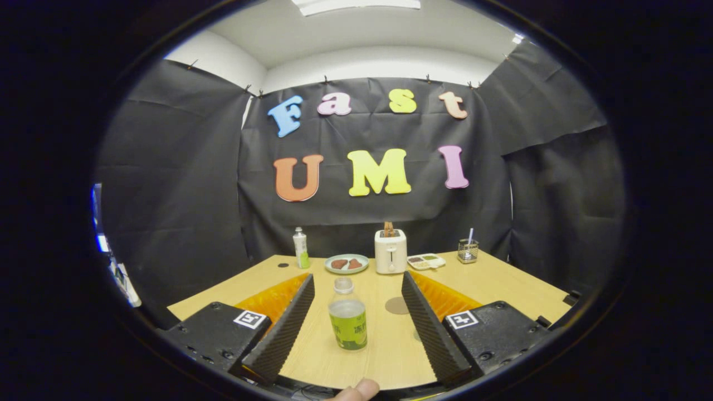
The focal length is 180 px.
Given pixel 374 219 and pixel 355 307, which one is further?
pixel 374 219

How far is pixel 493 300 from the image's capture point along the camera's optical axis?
31.2 centimetres

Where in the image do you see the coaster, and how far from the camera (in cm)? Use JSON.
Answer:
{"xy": [397, 305], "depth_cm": 40.8}

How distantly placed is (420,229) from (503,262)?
516mm

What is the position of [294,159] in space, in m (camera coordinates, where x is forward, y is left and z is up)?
(1.001, 0.405, 0.312)

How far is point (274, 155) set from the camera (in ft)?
3.302

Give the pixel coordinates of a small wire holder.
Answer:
(467,252)

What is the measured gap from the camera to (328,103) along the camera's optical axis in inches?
40.38

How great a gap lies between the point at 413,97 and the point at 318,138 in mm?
753

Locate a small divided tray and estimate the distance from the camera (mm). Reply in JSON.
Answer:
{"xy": [426, 261], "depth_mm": 711}

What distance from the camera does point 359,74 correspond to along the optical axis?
1.038 metres

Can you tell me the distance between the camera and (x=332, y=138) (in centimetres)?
101.5

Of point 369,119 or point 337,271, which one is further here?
point 369,119

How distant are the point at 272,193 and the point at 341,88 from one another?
0.973 meters

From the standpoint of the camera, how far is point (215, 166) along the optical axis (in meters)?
0.746

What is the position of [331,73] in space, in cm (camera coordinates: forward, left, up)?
(104.3, 24.0, 120.9)

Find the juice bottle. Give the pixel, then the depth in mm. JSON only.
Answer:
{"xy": [347, 315], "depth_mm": 214}

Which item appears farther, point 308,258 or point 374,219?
point 374,219

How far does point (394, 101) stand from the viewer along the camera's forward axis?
3.341 feet

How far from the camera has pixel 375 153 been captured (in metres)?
1.004

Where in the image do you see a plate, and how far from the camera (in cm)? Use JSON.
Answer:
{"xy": [346, 263], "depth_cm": 76.9}

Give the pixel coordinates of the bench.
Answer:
[501, 289]

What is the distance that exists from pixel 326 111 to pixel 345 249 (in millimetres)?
1005
